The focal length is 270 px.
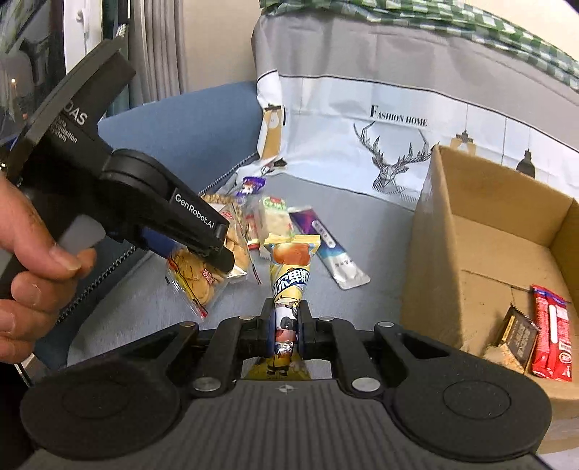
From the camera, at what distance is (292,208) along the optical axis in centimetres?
40.5

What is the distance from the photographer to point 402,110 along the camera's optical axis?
0.488m

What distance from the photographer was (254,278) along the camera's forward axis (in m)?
0.299

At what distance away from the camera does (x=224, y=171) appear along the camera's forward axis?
1.445 feet

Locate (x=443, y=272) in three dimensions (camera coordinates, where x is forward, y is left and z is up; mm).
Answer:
(154, -101, -19)

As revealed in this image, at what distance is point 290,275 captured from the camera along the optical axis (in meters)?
0.147

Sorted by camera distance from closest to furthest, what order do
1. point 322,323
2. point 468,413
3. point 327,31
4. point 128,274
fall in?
point 468,413 < point 322,323 < point 128,274 < point 327,31

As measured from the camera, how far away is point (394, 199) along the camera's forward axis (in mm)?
448

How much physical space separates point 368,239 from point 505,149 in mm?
412

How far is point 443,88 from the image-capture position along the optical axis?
435 millimetres

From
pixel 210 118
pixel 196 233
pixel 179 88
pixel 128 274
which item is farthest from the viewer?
pixel 179 88

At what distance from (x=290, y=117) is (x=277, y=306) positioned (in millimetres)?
553

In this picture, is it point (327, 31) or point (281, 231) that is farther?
point (327, 31)

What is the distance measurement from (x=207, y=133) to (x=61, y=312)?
0.312 meters

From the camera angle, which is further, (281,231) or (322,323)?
(281,231)

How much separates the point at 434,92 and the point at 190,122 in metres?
0.485

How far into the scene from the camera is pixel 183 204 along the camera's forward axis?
136 millimetres

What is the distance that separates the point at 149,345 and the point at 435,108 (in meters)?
0.611

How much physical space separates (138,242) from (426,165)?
1.743 ft

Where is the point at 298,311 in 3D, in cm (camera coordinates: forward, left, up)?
(12.8, -0.5, -3.3)

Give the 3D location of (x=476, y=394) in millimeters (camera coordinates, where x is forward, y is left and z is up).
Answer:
(44, -45, -36)

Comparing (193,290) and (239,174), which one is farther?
(239,174)

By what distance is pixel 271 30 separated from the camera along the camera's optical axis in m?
0.482
